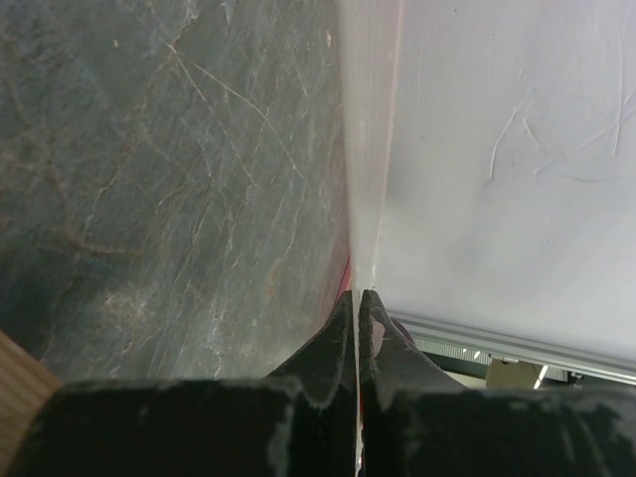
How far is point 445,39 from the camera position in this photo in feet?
1.27

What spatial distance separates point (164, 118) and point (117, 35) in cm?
2.2

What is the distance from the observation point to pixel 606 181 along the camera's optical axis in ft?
1.47

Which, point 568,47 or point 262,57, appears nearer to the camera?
point 262,57

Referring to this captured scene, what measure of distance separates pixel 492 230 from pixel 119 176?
0.54m

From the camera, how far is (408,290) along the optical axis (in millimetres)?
732

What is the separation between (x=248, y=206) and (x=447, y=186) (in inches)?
16.28

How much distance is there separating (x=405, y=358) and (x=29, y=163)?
7.3 cm

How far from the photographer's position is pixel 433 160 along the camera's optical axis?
501 mm

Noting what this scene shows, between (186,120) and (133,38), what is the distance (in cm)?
2.6

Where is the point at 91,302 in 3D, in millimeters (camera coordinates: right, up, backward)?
(-46, -13, -93)

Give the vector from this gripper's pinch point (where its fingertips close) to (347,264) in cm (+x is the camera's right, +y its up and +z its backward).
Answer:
(1.5, -0.7, -27.2)

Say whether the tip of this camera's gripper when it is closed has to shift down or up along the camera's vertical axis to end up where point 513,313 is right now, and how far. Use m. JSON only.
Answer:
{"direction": "down", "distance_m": 0.108}

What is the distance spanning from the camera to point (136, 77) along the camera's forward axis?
0.09 meters

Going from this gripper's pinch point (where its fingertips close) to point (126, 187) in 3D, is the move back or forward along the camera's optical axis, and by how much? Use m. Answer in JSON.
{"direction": "back", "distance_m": 0.052}

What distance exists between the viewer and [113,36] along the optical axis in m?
0.08

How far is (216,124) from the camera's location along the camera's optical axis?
0.13 meters

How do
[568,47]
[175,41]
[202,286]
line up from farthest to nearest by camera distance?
[568,47] > [202,286] > [175,41]

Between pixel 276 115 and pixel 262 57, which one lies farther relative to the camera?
pixel 276 115

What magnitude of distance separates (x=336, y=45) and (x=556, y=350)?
725mm

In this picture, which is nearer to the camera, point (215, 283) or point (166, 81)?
point (166, 81)

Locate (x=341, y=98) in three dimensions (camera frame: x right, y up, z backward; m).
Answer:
(0.015, 0.088, -0.270)

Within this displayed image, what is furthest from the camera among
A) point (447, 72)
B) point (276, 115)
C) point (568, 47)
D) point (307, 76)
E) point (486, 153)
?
point (486, 153)

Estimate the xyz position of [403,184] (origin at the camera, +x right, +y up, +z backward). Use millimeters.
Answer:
(111, 70, -544)

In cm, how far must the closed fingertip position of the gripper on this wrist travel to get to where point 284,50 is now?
9.6

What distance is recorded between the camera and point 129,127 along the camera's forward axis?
93 mm

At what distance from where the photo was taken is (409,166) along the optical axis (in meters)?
0.52
